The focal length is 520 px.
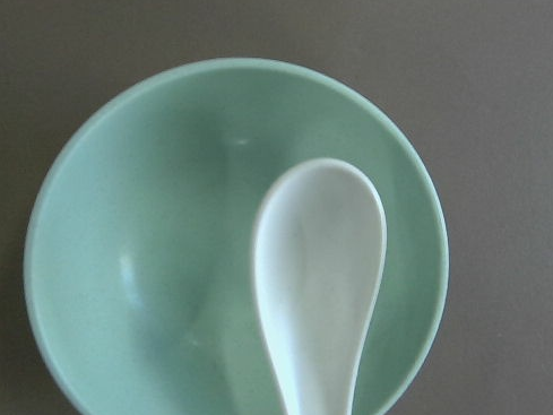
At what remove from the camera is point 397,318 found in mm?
189

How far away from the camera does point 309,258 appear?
15.2 centimetres

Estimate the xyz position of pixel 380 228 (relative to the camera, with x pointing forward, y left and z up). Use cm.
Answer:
(15.6, -3.1, -0.6)

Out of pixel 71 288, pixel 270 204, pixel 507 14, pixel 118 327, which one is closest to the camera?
pixel 270 204

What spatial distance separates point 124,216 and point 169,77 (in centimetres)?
6.3

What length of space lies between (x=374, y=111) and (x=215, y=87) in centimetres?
5.2

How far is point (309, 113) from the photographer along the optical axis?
0.177m

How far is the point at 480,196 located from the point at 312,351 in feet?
0.415

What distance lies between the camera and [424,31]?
0.222m

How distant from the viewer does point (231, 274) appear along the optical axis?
218 millimetres

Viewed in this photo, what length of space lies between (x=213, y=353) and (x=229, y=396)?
0.79 inches

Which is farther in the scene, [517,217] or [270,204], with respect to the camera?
[517,217]

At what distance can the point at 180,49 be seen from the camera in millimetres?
210

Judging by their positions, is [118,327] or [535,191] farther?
[535,191]

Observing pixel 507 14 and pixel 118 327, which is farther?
pixel 507 14

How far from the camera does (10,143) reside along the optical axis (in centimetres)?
20.5

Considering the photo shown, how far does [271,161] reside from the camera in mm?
206

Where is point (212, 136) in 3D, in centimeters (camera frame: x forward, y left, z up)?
(19.8, 2.5, 2.7)

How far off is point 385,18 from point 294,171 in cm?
10.3

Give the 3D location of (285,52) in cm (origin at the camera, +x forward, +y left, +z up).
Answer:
(21.5, -0.4, 6.4)

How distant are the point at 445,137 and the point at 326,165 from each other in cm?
9.5

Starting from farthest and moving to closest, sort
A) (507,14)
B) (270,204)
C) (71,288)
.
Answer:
(507,14) → (71,288) → (270,204)

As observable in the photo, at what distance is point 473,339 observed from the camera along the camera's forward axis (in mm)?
241
